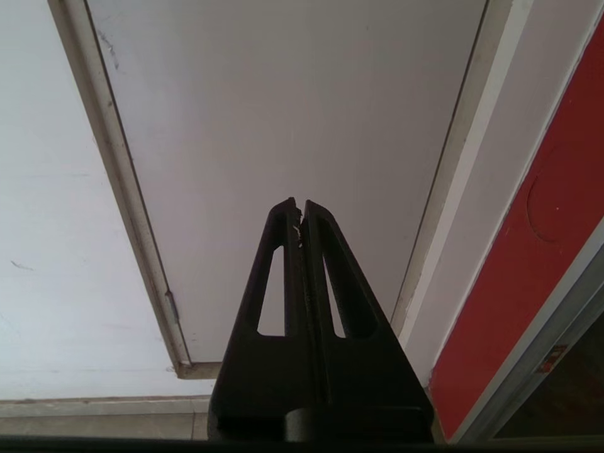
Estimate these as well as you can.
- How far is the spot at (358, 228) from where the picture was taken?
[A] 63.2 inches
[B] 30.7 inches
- B
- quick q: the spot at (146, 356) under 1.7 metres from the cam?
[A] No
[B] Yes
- B
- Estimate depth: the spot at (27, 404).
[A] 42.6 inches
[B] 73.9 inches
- A
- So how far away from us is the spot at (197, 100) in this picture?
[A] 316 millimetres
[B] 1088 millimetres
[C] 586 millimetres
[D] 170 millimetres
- C
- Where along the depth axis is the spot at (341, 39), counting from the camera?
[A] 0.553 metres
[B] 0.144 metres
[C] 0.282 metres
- A
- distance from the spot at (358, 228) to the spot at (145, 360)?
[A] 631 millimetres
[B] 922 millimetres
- A
